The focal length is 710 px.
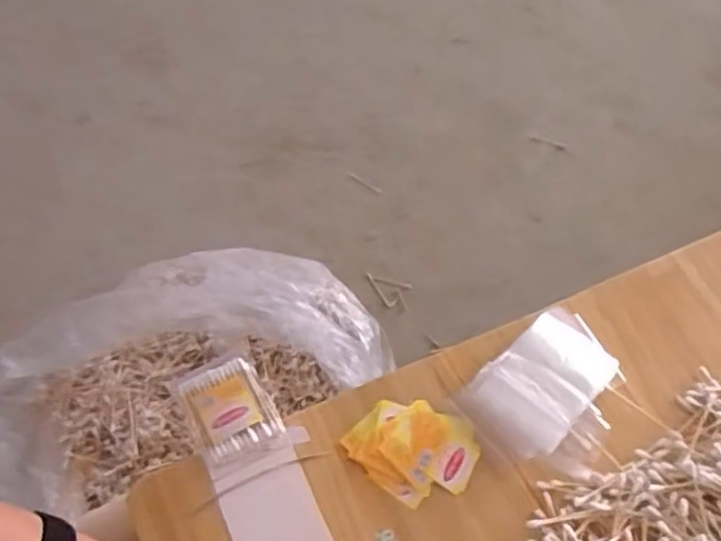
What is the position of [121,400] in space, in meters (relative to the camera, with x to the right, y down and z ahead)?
(-0.296, 0.161, 0.877)

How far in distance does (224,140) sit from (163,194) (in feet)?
0.548

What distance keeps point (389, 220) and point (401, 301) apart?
0.147 m

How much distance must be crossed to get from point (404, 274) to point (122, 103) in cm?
67.9

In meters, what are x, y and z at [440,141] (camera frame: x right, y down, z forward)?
(0.157, -0.253, 1.387)

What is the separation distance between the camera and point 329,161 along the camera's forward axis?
4.359 feet

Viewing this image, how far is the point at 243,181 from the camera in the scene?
1.297 metres

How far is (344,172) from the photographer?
4.282ft

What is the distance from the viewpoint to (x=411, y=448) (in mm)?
508

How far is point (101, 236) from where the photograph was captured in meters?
1.265

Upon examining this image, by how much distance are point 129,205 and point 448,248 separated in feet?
1.896

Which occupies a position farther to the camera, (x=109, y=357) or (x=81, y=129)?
(x=81, y=129)

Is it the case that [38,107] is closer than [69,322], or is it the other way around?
[69,322]

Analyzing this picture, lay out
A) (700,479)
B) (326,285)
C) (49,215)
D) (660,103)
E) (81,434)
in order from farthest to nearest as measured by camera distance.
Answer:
(660,103)
(49,215)
(326,285)
(81,434)
(700,479)

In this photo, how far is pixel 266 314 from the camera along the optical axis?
2.953 feet

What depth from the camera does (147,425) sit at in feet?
2.849

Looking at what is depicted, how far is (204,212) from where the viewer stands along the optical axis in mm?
1283

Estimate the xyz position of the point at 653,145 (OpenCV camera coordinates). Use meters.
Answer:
(0.594, -0.253, 1.437)

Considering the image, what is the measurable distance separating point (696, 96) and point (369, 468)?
1267 millimetres

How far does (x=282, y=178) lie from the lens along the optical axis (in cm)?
129.6

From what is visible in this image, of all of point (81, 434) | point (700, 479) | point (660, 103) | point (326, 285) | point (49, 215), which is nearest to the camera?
point (700, 479)

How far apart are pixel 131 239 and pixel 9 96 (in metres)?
0.407

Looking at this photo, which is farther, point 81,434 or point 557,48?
point 557,48
